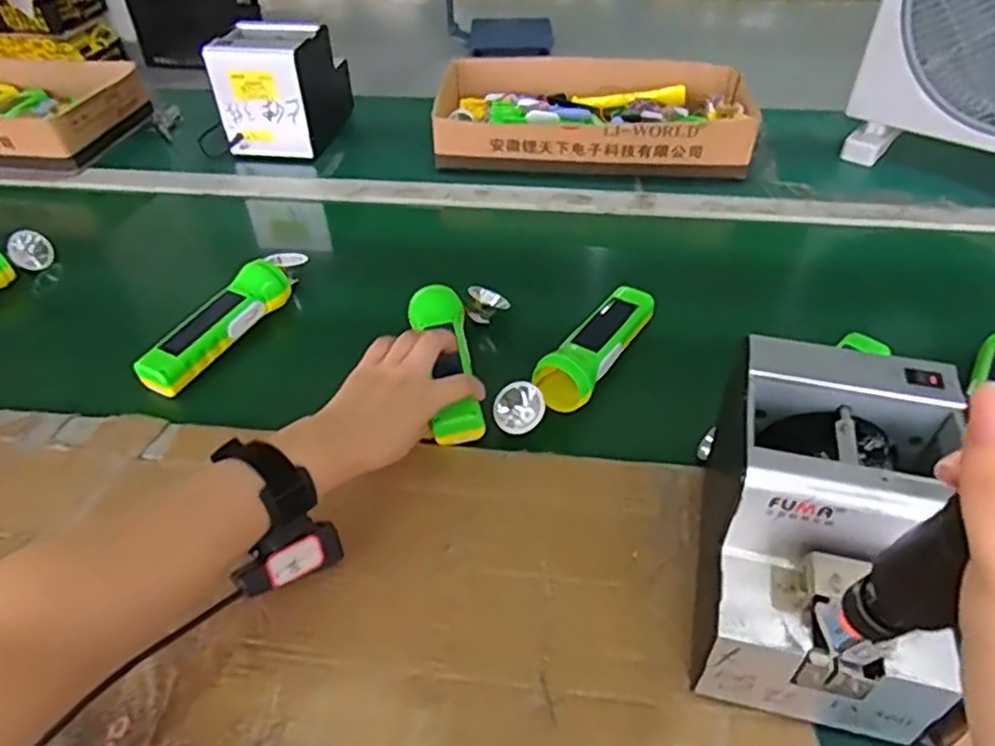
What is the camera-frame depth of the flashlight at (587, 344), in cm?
64.0
